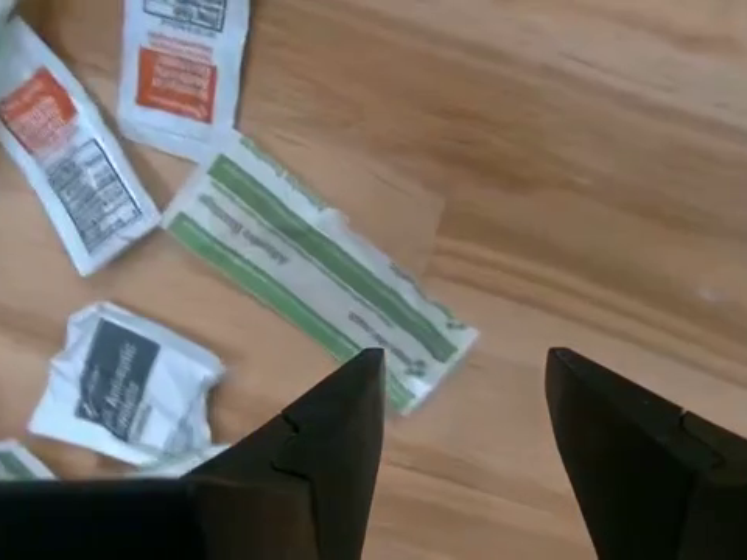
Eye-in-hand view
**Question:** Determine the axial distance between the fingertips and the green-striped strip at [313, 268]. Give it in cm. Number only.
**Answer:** 3.7

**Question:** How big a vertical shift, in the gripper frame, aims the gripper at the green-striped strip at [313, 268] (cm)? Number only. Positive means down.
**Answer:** -1.0

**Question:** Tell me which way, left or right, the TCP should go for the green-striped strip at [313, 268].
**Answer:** left

